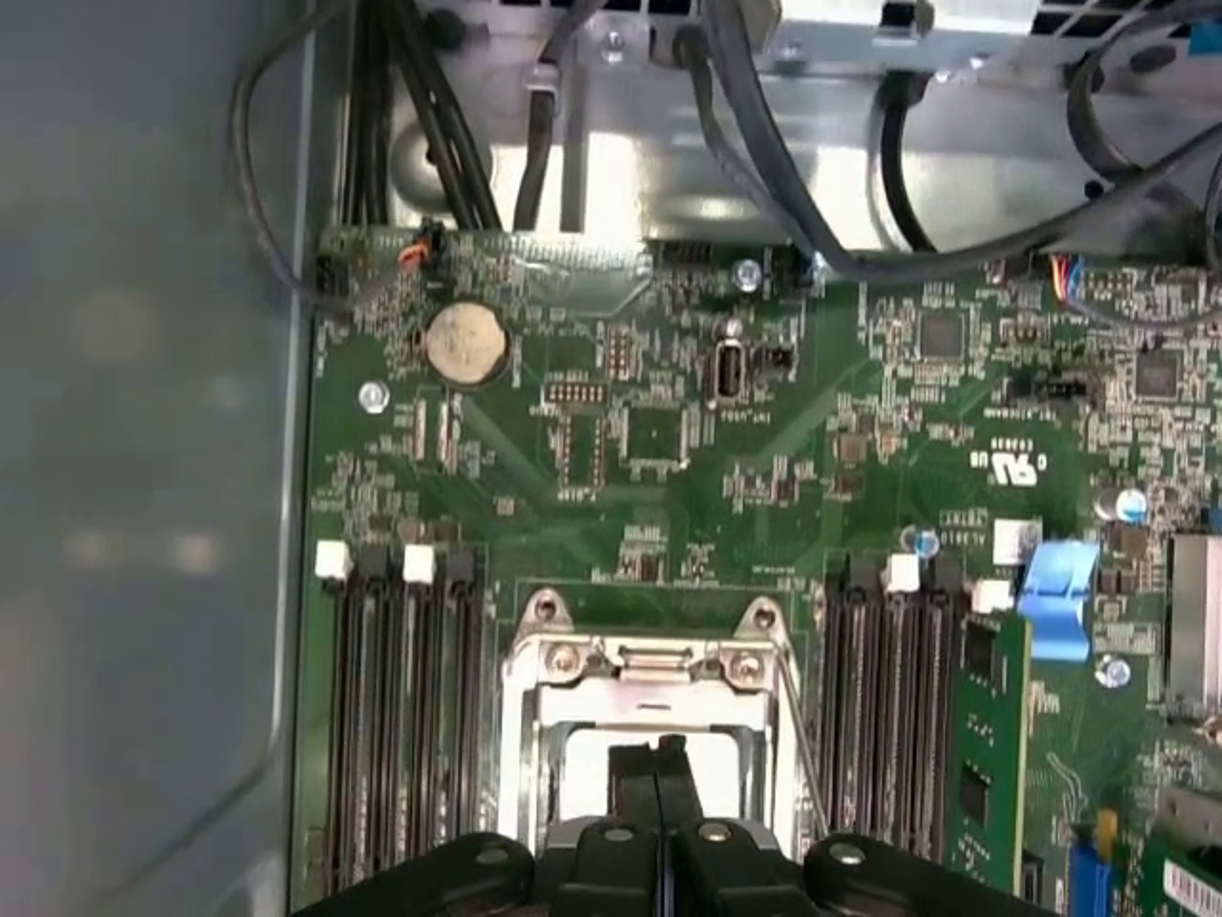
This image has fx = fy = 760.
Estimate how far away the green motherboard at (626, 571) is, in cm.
19.3
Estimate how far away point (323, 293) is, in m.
0.185
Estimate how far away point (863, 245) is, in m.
0.210
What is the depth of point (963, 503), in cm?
19.6
